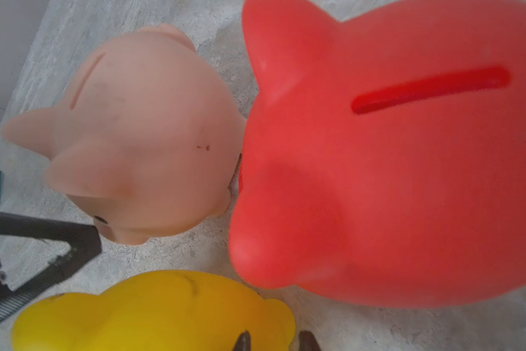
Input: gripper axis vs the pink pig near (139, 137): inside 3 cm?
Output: no
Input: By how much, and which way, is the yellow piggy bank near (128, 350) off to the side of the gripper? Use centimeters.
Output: left by 5.6 cm
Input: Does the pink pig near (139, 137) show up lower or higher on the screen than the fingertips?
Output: higher
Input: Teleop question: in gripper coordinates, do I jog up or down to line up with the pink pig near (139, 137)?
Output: up
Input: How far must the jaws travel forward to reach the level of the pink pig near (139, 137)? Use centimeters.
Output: 6.3 cm
